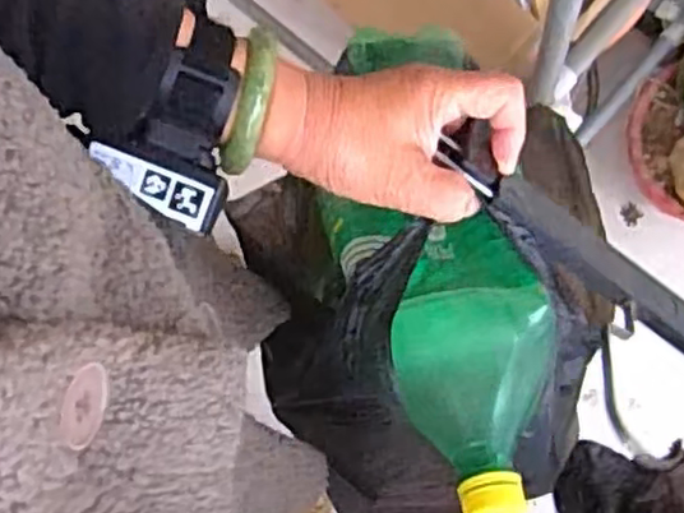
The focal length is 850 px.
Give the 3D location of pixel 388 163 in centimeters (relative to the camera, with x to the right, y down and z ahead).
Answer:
(2.3, -4.6, 42.4)

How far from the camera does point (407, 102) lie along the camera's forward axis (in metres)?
0.424

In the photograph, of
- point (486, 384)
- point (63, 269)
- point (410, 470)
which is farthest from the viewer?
point (410, 470)

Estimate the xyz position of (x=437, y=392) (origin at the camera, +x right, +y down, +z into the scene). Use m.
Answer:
(0.047, 0.067, 0.419)

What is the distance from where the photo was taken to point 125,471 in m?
0.248

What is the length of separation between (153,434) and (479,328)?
0.679 ft

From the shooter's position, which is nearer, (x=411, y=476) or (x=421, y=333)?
(x=421, y=333)

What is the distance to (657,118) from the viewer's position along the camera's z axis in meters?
1.208

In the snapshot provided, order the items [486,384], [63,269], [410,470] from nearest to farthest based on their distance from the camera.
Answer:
[63,269] < [486,384] < [410,470]

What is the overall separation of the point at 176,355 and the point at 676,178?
3.430ft

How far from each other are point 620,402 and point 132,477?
1.140m

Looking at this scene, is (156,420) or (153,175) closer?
(156,420)

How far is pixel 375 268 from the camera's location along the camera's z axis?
44.8cm

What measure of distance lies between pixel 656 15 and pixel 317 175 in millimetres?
1019

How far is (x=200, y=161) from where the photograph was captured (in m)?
0.425

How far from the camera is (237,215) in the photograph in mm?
566

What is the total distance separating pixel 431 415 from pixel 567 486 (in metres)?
0.169

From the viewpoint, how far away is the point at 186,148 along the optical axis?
42.0 centimetres

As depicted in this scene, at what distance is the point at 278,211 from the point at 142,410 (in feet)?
1.053

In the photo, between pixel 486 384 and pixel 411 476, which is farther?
pixel 411 476

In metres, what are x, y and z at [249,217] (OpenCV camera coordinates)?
(-0.060, -0.025, 0.565)

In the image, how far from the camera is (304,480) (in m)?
0.480

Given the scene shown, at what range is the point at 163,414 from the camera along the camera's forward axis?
0.839 ft
